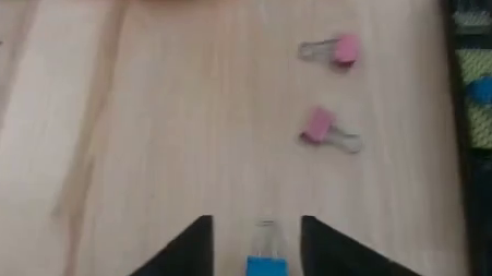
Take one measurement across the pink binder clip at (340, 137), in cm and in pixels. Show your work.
True size: about 2.5 cm
Edge pixels: (308, 121), (362, 148)
Size in pixels = sqrt((362 - 308)^2 + (148 - 121)^2) = 60 px
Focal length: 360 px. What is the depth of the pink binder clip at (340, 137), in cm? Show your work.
Distance = focal length * true size / size in pixels = 360 * 2.5 / 60 = 15.0 cm
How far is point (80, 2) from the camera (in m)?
0.18
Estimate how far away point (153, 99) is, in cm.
16.1
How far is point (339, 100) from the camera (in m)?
0.16
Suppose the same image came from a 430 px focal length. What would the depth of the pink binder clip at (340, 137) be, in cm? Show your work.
Distance = focal length * true size / size in pixels = 430 * 2.5 / 60 = 17.9 cm
